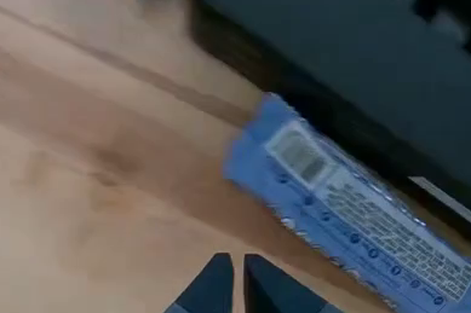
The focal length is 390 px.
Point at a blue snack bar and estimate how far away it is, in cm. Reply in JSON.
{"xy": [361, 221], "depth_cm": 15.3}
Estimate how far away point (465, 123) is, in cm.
12.8
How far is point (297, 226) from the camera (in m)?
0.158
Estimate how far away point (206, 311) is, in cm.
7.1
